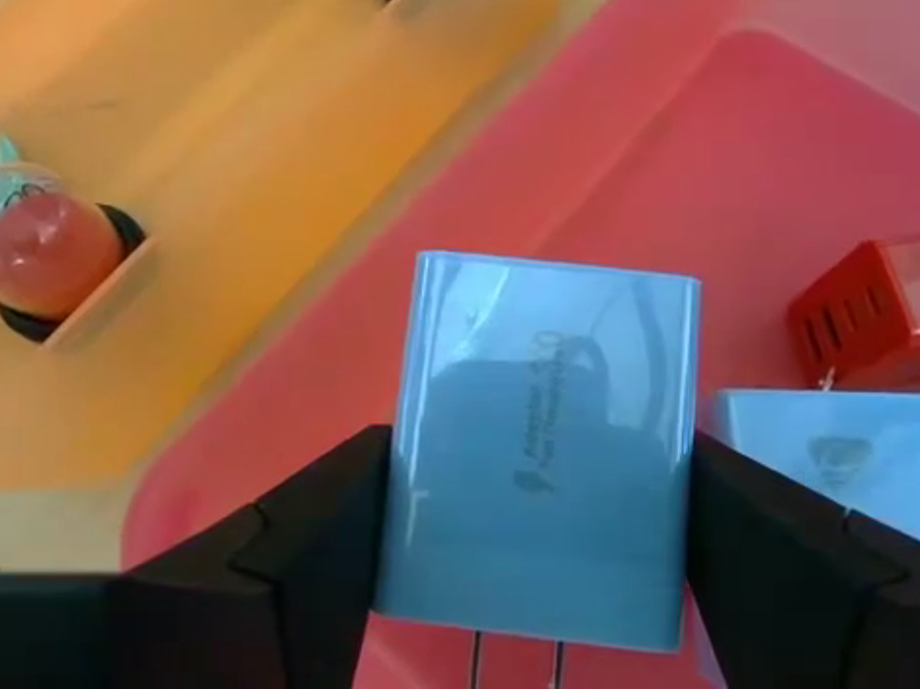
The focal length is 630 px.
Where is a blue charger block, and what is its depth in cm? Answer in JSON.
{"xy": [545, 414], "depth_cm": 9.2}
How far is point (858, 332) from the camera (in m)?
0.155
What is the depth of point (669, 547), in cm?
8.8
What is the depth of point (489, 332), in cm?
9.4
